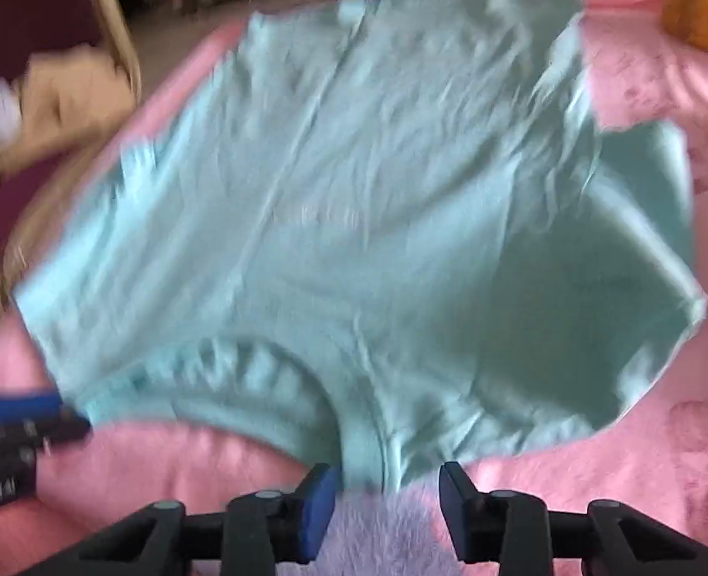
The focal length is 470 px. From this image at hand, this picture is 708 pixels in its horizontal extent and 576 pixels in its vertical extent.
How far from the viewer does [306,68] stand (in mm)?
416

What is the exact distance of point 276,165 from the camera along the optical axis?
324 mm

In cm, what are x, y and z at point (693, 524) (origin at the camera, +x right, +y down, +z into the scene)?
(13.0, 8.6, 12.8)

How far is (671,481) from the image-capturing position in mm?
142

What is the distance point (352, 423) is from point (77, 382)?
187mm

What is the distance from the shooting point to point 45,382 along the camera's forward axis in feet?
0.874

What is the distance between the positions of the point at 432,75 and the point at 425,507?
1.054ft

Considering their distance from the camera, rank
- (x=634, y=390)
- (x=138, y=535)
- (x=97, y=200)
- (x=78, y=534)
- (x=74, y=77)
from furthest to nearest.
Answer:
(x=74, y=77) > (x=97, y=200) > (x=78, y=534) > (x=634, y=390) > (x=138, y=535)

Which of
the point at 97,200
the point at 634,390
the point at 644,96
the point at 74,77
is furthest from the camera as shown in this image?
the point at 74,77

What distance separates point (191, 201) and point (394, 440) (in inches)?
9.25

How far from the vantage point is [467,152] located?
282mm

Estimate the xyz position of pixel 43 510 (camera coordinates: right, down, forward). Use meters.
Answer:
(-0.184, 0.117, 0.205)

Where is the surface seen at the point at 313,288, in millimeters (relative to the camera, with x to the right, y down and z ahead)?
(-21, 0, 244)

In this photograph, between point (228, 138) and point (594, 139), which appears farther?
point (228, 138)

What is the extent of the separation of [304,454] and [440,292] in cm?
9.8

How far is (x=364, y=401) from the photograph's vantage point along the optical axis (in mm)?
197

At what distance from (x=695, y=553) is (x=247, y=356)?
0.685ft

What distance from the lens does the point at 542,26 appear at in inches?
14.66

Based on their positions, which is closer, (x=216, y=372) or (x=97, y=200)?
(x=216, y=372)

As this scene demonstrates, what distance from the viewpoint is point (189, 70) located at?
52.4cm

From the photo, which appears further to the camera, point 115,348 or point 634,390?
point 115,348

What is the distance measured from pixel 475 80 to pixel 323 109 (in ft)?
0.394

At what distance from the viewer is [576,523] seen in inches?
2.98
